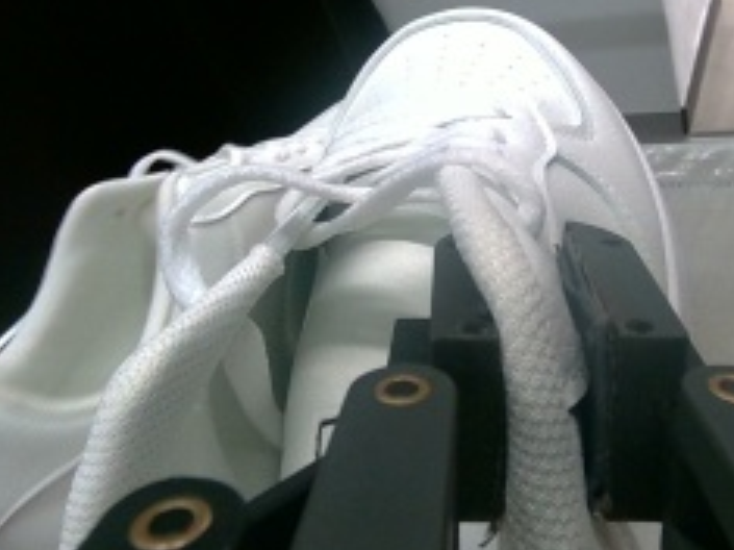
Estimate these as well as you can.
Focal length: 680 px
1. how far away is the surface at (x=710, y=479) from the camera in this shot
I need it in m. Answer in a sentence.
The camera sees the surface at (x=710, y=479) at a depth of 0.06 meters.
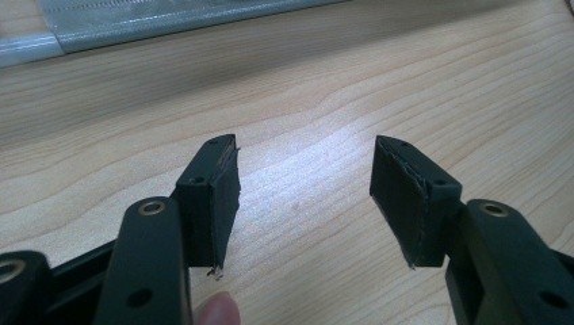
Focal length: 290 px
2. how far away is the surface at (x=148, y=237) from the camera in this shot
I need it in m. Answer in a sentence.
The camera sees the surface at (x=148, y=237) at a depth of 0.06 meters.
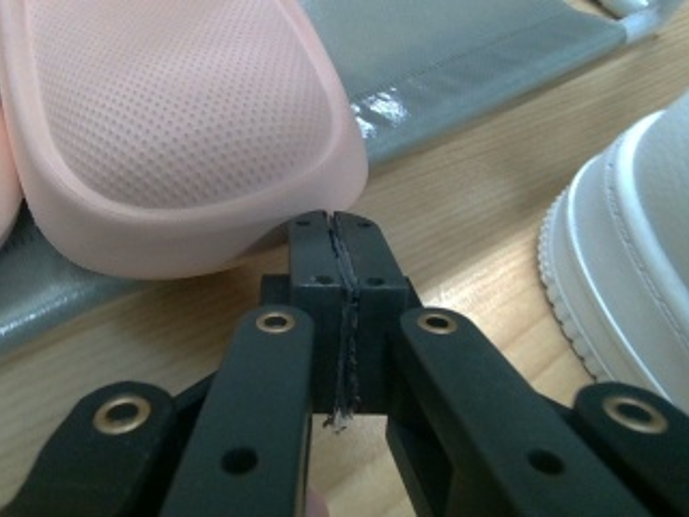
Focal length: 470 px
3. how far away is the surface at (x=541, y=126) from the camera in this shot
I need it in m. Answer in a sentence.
The camera sees the surface at (x=541, y=126) at a depth of 0.18 meters.
